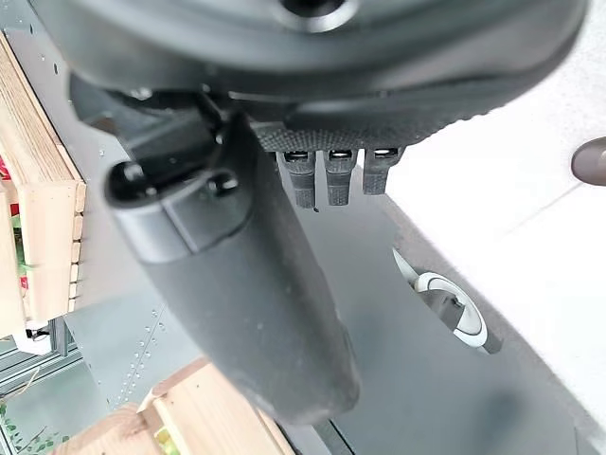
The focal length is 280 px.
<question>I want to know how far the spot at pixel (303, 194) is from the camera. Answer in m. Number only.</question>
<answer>0.170</answer>
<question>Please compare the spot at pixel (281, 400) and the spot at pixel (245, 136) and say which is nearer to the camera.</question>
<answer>spot at pixel (245, 136)</answer>
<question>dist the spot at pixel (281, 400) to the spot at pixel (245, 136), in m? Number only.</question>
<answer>0.068</answer>
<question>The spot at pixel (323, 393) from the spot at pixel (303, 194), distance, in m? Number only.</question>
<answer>0.113</answer>
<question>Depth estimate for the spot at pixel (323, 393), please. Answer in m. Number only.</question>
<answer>0.081</answer>
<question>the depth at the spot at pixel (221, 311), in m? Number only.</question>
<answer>0.058</answer>
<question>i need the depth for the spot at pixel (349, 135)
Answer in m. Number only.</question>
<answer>0.070</answer>
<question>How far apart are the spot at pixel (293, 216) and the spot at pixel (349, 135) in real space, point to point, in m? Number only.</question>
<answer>0.025</answer>
